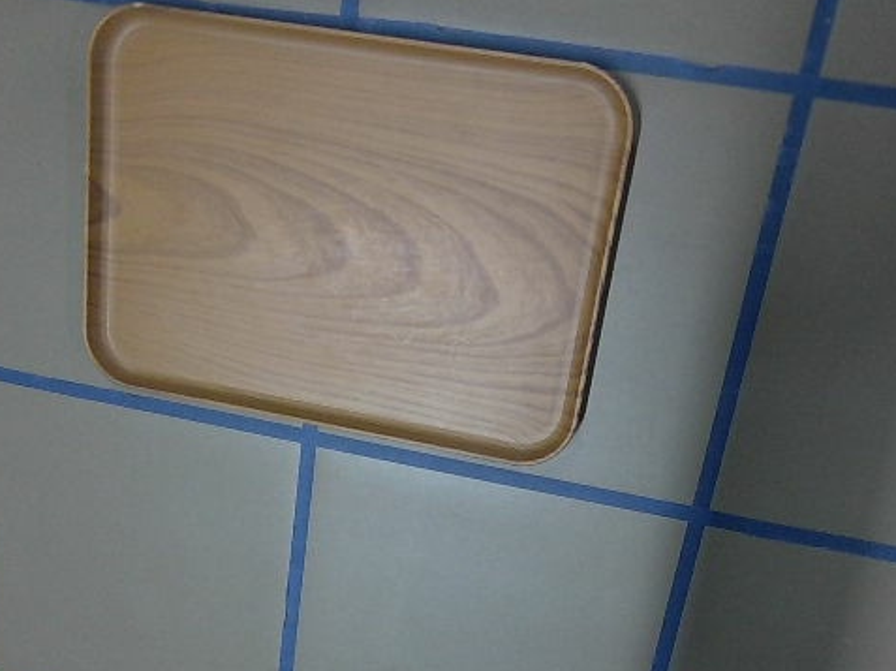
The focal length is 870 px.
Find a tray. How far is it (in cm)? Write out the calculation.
Location: (352, 228)
Edge pixels: (89, 197), (606, 271)
Apparent size = √((606 - 89)² + (271 - 197)²) = 522 px
Physical size ≈ 30.9 cm
Distance = focal length × physical size / apparent size = 870 × 30.9 / 522 = 51.5 cm
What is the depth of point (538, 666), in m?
0.556
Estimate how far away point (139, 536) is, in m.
0.583
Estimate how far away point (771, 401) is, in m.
0.482
